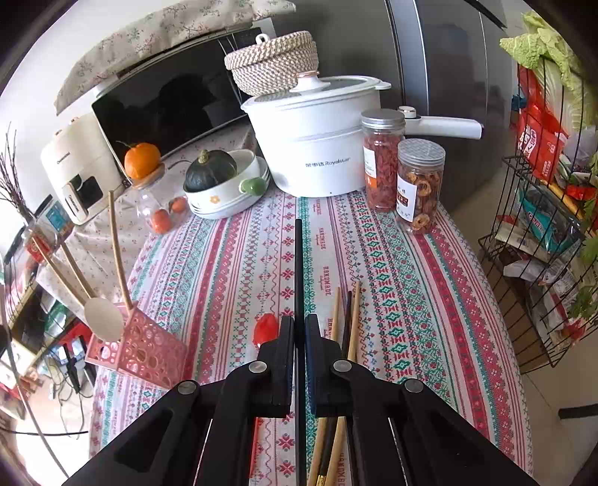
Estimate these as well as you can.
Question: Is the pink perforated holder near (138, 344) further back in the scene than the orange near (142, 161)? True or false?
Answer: false

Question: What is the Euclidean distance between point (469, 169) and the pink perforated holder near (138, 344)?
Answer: 93.4 cm

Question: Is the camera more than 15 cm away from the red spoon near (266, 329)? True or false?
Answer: true

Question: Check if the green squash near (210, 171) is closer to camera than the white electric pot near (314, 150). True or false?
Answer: false

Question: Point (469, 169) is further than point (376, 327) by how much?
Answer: 36.5 cm

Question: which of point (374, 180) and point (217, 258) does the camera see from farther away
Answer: point (217, 258)

